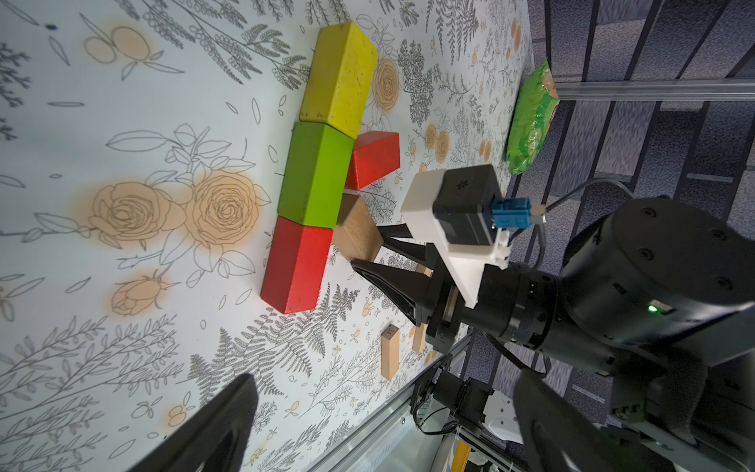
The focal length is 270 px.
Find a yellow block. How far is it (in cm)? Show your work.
Location: (339, 78)
Edges: (310, 69), (370, 84)
Apparent span = √((370 − 310)² + (84 − 69)²) = 62 px
Actual span ≈ 4.0 cm
Depth = focal length × actual span ÷ apparent span = 270 × 4.0 ÷ 62 = 17.4 cm
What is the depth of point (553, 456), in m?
0.08
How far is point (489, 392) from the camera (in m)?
0.57
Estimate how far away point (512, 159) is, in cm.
60.7
